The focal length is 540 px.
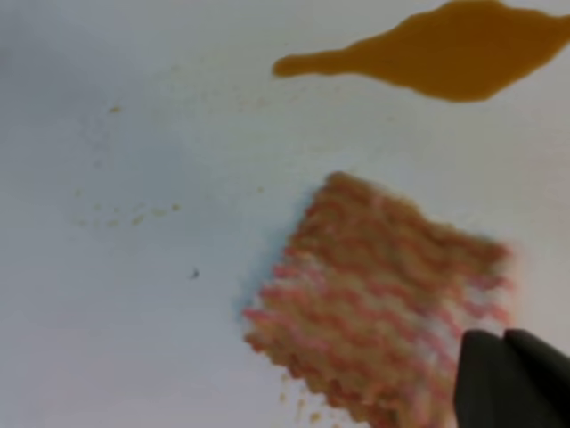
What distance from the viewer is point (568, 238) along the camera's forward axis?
237 mm

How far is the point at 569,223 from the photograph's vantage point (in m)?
0.239

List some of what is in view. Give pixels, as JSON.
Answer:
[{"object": "puddle", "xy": [446, 49]}]
